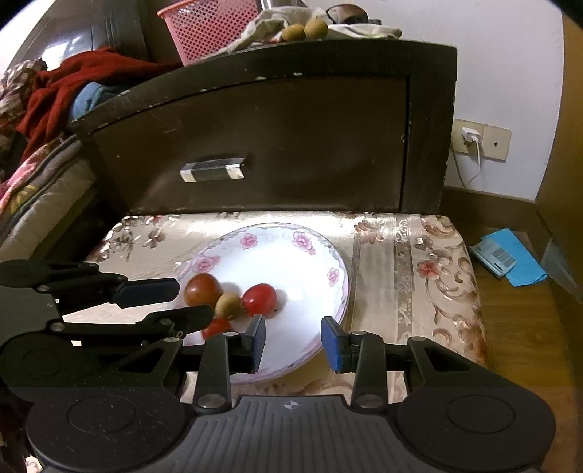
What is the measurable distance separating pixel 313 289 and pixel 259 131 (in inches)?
6.93

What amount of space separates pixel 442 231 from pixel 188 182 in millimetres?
333

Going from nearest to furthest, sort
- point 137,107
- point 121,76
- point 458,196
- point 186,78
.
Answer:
1. point 186,78
2. point 137,107
3. point 121,76
4. point 458,196

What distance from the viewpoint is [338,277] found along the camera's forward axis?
0.24 metres

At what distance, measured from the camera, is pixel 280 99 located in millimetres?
237

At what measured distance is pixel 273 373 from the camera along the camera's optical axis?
0.19 m

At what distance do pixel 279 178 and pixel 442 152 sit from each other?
0.19 metres

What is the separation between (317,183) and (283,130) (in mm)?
74

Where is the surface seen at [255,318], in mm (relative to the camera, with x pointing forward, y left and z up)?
(127, 18, -29)

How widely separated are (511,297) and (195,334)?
666mm

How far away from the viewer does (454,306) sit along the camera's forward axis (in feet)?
0.72

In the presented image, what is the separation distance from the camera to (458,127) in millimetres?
504

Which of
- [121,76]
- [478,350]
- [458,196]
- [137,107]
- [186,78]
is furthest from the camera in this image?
[458,196]

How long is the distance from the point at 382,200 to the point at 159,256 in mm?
304

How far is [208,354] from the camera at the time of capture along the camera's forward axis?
0.258 feet

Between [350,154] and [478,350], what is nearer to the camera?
[478,350]

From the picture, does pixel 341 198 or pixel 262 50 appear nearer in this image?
pixel 262 50

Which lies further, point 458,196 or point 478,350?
point 458,196

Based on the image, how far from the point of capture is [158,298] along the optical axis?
0.18 metres

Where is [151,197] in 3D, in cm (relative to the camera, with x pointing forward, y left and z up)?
(38.5, 22.6, 9.6)

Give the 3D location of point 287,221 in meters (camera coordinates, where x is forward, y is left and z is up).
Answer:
(0.331, 0.006, 0.044)

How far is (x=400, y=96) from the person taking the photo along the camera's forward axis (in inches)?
7.99

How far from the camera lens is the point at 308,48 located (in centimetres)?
18.9
